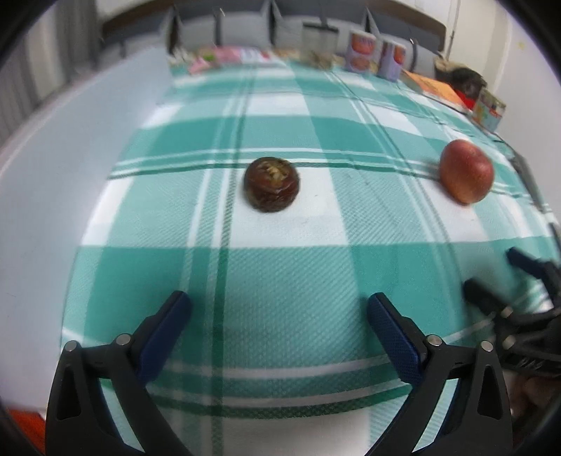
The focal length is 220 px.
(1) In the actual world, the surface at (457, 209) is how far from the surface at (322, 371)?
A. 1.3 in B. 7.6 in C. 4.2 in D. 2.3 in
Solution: B
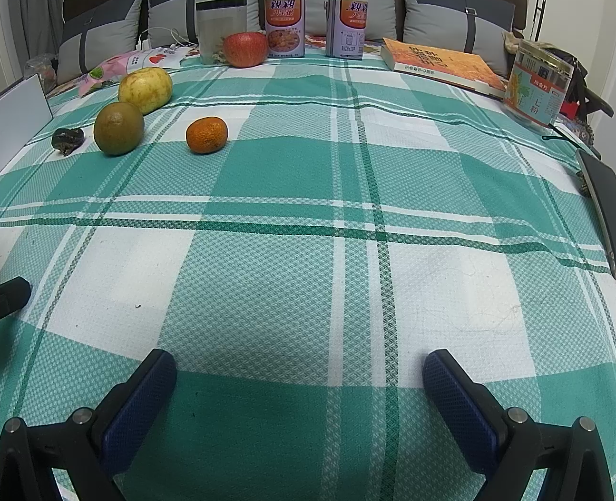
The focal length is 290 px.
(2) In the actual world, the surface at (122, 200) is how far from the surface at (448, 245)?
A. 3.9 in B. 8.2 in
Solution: B
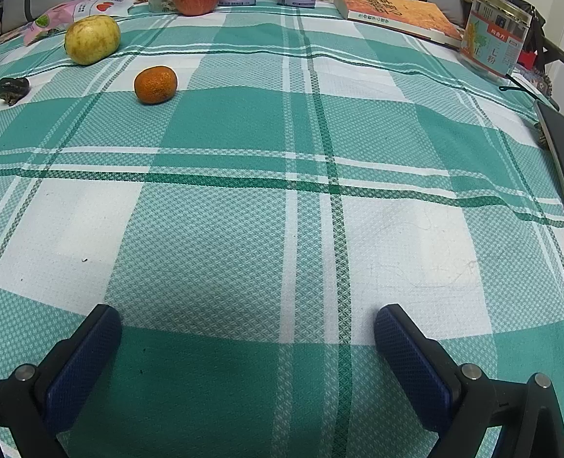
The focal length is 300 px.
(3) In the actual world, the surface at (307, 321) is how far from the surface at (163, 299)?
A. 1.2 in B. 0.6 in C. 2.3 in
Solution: C
